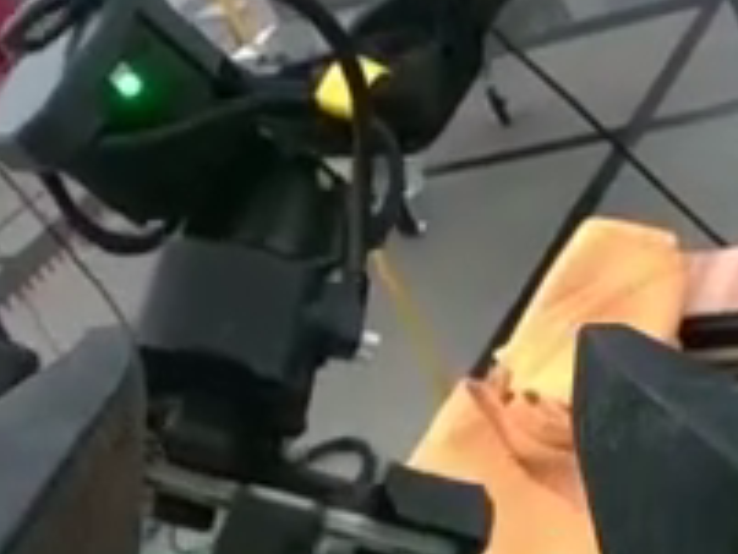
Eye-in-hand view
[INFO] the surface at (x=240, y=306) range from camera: 14.6 inches.
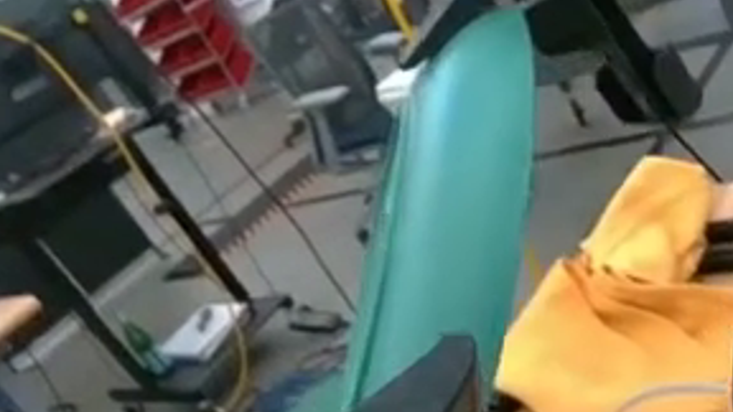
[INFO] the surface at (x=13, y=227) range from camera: 113.0 inches.
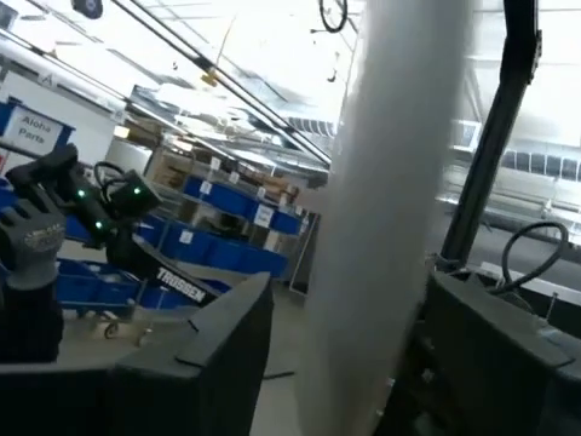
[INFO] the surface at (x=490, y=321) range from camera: 2.8 inches.
